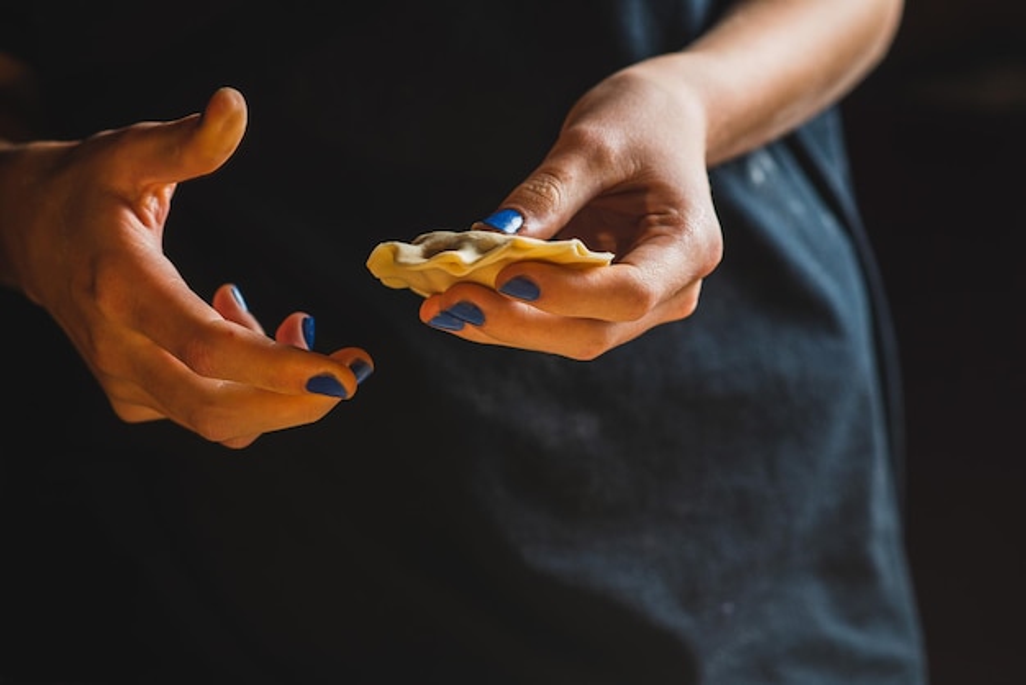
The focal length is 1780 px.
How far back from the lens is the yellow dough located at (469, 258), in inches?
Approx. 22.7 in.
